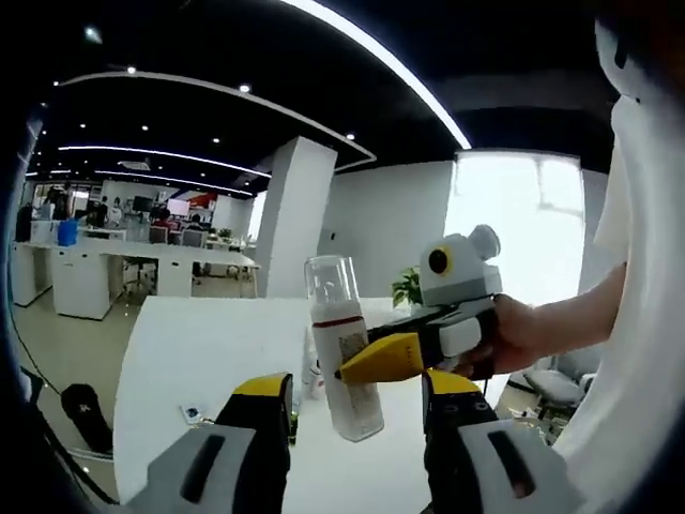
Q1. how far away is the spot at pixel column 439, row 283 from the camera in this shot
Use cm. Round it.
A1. approximately 20 cm

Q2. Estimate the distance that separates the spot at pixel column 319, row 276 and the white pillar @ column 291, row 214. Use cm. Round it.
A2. approximately 288 cm

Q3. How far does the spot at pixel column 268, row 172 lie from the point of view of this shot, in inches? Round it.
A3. approximately 179 in

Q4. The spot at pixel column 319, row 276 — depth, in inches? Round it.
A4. approximately 5 in

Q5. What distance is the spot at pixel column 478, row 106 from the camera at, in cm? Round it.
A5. approximately 162 cm

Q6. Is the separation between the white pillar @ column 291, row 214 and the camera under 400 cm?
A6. yep

